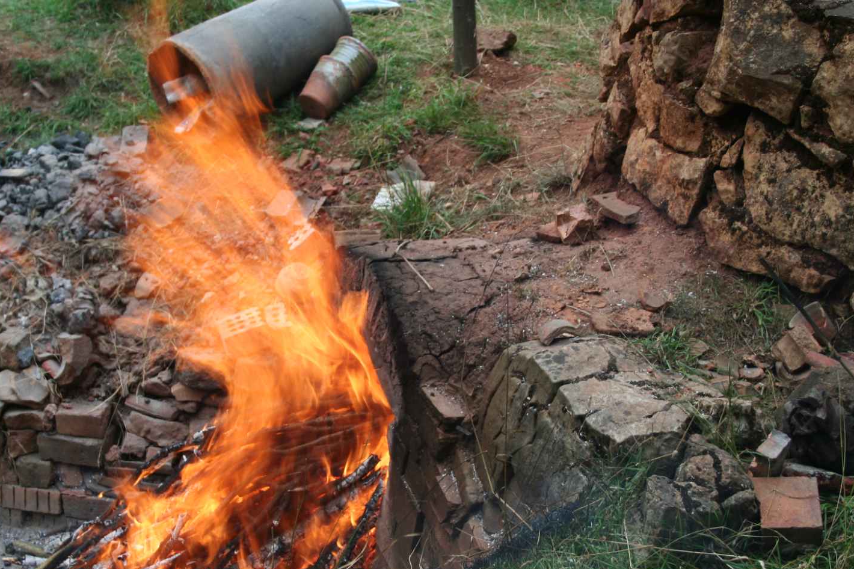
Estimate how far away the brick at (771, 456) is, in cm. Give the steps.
Opposite edges: (780, 430), (761, 476)
Actual span ≈ 17.3 cm
Span in the image = √((780 - 761)² + (476 - 430)²) = 50 px
Focal length ≈ 840 px
Distance from the camera = focal length · actual span / span in the image = 840 · 17.3 / 50 = 290.6 cm
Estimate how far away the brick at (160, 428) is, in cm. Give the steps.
Opposite edges: (123, 420), (188, 436)
Actual span ≈ 39.9 cm
Span in the image = √((188 - 123)² + (436 - 420)²) = 67 px
Distance from the camera = focal length · actual span / span in the image = 840 · 39.9 / 67 = 500.2 cm
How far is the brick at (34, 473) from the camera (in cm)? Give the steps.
Opposite edges: (15, 471), (54, 471)
Actual span ≈ 23.6 cm
Span in the image = 54 - 15 = 39 px
Distance from the camera = focal length · actual span / span in the image = 840 · 23.6 / 39 = 508.3 cm
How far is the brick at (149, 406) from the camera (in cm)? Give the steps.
Opposite edges: (124, 401), (179, 413)
Actual span ≈ 33.6 cm
Span in the image = √((179 - 124)² + (413 - 401)²) = 56 px
Distance from the camera = focal length · actual span / span in the image = 840 · 33.6 / 56 = 504.0 cm
